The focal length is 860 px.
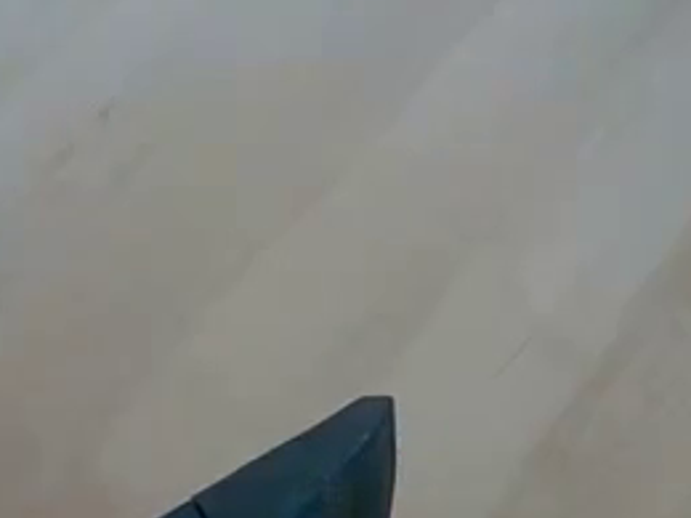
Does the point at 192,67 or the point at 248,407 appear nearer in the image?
the point at 248,407

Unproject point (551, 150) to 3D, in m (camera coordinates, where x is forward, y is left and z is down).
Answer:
(0.266, -0.065, -0.034)

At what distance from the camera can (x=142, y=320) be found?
0.818 feet

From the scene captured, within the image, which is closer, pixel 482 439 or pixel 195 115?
pixel 482 439

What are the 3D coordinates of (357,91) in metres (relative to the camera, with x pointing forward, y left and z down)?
(0.275, -0.005, -0.052)

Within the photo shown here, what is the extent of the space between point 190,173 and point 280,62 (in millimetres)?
46

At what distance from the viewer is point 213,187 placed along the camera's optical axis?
0.864 feet

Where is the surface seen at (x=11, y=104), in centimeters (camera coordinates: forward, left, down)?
(27.4, 9.6, -4.5)

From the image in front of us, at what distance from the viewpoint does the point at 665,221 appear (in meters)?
0.257

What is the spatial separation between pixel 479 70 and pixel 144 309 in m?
0.126

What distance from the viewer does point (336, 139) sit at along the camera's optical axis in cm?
26.9

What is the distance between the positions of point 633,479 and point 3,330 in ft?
0.579

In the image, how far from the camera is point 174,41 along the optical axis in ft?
0.924

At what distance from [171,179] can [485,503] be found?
13.0cm

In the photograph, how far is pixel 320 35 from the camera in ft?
0.926

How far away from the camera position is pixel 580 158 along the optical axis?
26.5cm

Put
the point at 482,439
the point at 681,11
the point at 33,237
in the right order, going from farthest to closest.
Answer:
the point at 681,11, the point at 33,237, the point at 482,439

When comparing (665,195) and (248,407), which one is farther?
(665,195)

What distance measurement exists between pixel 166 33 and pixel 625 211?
153mm

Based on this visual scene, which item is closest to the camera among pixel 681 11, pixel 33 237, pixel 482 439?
pixel 482 439

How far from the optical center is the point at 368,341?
0.245 m

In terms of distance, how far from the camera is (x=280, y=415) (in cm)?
23.9

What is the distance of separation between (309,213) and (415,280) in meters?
0.037
